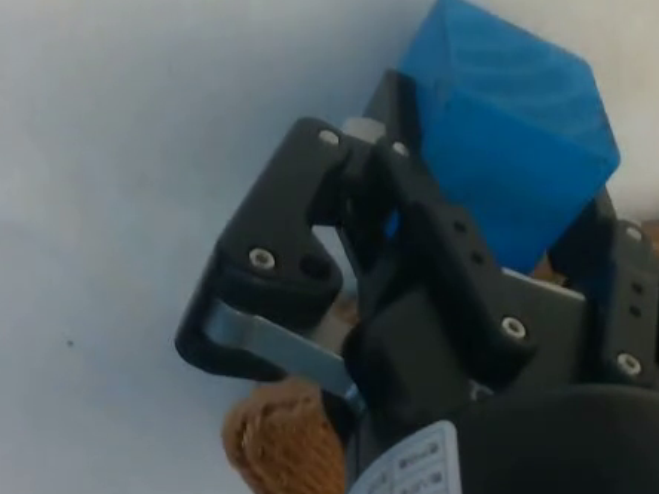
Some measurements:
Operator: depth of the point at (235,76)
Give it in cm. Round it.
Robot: 31 cm
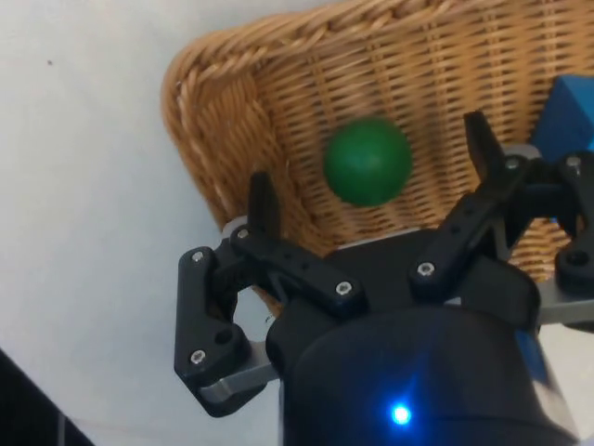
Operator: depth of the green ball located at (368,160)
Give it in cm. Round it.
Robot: 26 cm
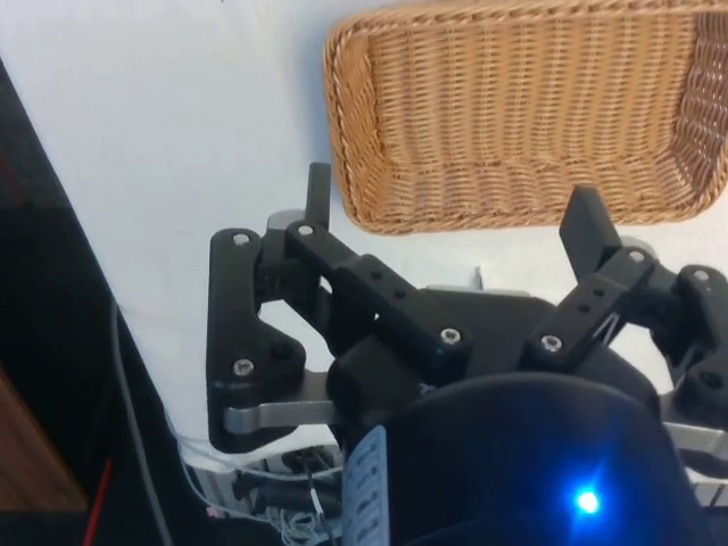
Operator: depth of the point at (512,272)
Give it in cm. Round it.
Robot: 68 cm
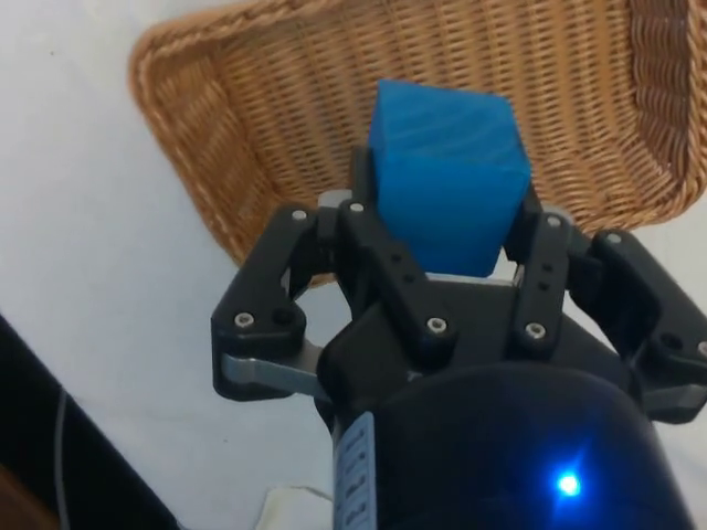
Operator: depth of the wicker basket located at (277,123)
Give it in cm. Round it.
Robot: 43 cm
